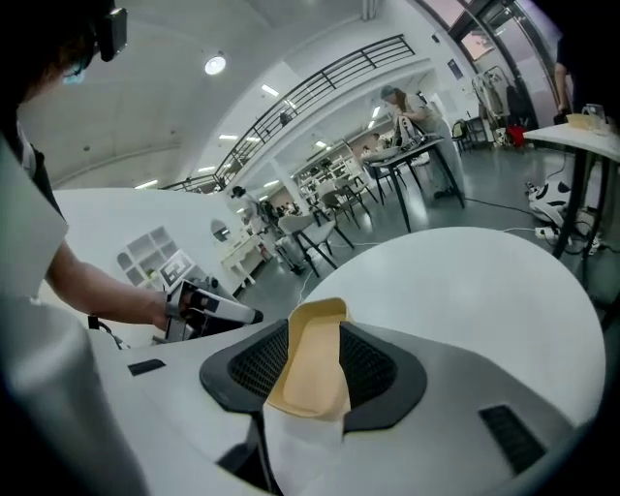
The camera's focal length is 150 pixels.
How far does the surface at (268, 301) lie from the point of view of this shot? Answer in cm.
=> It's roughly 188.7 cm from the lens.
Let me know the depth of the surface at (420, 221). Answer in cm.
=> That's 130.7 cm.
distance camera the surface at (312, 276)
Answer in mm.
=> Around 1795 mm.
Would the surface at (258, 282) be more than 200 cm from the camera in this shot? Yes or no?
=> Yes
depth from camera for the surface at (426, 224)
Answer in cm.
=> 121.6 cm.
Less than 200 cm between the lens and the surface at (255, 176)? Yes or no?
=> No
